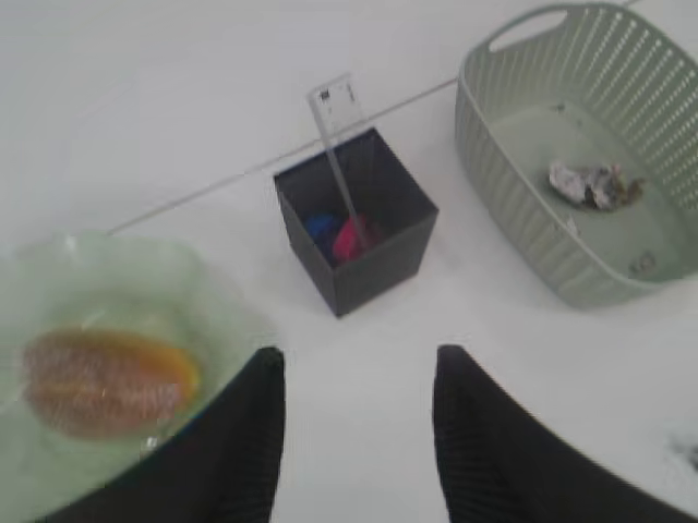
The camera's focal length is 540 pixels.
Q1. distance the plate at pixel (77, 272) and the ruler at pixel (339, 151)
A. 19.6 cm
B. 9.2 cm
A1. A.

Q2. Report the point-to-point distance between the bread at pixel (107, 381) and the basket at pixel (514, 175).
A. 51.5 cm
B. 14.4 cm
C. 27.2 cm
A2. C.

Q3. Find the true width of the bread.
A. 12.9 cm
B. 3.2 cm
C. 6.4 cm
D. 25.9 cm
A3. C.

